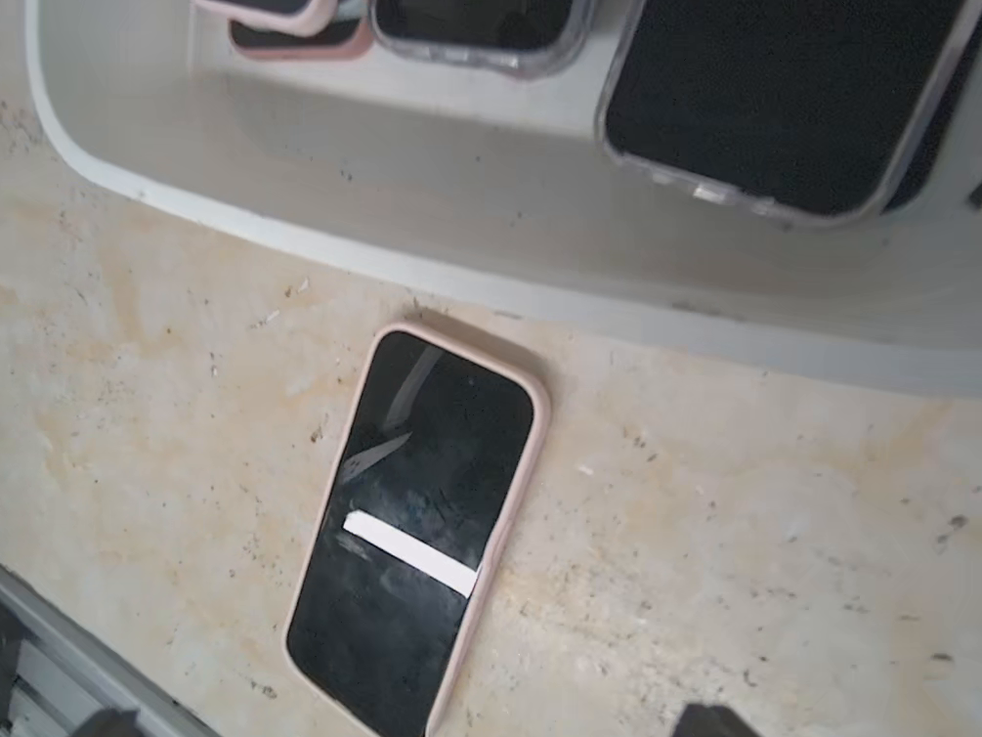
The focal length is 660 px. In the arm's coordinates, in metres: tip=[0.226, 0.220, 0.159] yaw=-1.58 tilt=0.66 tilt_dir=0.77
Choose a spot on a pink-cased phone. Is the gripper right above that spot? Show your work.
Pink-cased phone: pixel (484, 360)
Going straight down, the gripper lands at: (620, 494)
Error right in the image ~ -0.047 m
Error up in the image ~ 0.041 m
Image right, in the arm's axes = (cos(yaw), sin(yaw)) = (cos(-1.58), sin(-1.58)) = (-0.009, -1.000)
Image up, in the arm's axes = (-sin(yaw), cos(yaw)) = (1.000, -0.009)
Move = error right * image right + error up * image up = -0.047 * (-0.009, -1.000) + 0.041 * (1.000, -0.009) = (0.041, 0.047) m
New position = tip + move = (0.226, 0.220) + (0.041, 0.047) = (0.267, 0.267) m
Length of the move = sqrt(0.041**2 + 0.047**2) = 0.062 m
Lined up (within 0.02 m)? 0.062 >= 0.02, so no
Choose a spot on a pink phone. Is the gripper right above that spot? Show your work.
Pink phone: pixel (438, 454)
Going straight down, the gripper lands at: (620, 494)
Error right in the image ~ -0.065 m
Error up in the image ~ 0.007 m
Image right, in the arm's axes = (cos(yaw), sin(yaw)) = (cos(-1.58), sin(-1.58)) = (-0.009, -1.000)
Image up, in the arm's axes = (-sin(yaw), cos(yaw)) = (1.000, -0.009)
Move = error right * image right + error up * image up = -0.065 * (-0.009, -1.000) + 0.007 * (1.000, -0.009) = (0.008, 0.065) m
New position = tip + move = (0.226, 0.220) + (0.008, 0.065) = (0.234, 0.285) m
Length of the move = sqrt(0.008**2 + 0.065**2) = 0.065 m
Lined up (within 0.02 m)? 0.065 >= 0.02, so no
